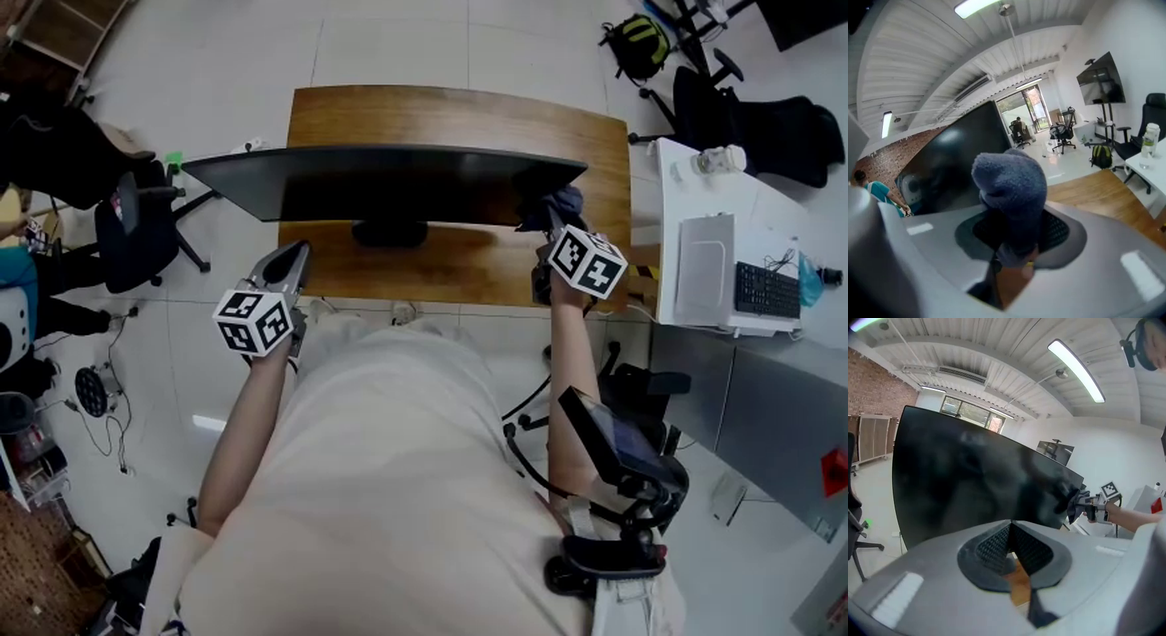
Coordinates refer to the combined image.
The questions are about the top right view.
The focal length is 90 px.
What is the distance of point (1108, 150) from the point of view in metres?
0.881

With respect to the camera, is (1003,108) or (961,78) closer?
(961,78)

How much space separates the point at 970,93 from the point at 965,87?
38.7 cm

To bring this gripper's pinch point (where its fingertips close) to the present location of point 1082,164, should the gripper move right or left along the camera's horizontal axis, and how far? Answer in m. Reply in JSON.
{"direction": "right", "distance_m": 1.356}

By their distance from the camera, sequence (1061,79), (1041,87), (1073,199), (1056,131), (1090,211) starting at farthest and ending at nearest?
(1041,87)
(1061,79)
(1056,131)
(1073,199)
(1090,211)

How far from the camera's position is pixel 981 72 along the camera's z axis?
206.9cm

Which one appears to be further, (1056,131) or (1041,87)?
(1041,87)

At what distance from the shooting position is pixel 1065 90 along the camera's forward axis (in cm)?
259.3

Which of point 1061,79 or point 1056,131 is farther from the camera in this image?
point 1061,79

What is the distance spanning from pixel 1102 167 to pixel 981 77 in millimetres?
3796

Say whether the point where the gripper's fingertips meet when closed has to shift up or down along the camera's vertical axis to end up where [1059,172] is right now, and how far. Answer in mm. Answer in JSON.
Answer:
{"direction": "down", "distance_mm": 207}

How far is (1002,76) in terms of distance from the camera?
2644mm

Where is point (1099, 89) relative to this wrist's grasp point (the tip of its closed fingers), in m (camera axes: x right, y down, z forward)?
(1.413, -1.172, 0.707)

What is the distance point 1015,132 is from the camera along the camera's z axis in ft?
11.151

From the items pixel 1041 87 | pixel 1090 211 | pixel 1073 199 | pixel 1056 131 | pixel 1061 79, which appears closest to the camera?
pixel 1090 211

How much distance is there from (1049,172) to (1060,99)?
12.382 feet

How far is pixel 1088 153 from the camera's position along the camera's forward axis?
5.037 feet

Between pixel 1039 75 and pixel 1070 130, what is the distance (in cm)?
364.0

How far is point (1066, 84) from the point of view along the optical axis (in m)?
2.361

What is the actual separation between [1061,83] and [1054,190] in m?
4.295

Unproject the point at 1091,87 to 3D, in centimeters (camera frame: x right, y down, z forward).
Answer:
(144.8, -128.0, 96.8)

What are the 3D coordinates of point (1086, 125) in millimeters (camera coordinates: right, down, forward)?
(2009, -848, 1777)

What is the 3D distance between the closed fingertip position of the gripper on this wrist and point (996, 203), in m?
0.024

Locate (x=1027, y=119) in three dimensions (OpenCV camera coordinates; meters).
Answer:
(1.089, -2.107, 4.712)

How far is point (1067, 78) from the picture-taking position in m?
2.129

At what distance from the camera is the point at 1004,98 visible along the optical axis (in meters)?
4.514

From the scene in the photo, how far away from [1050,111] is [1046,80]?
5.085 feet
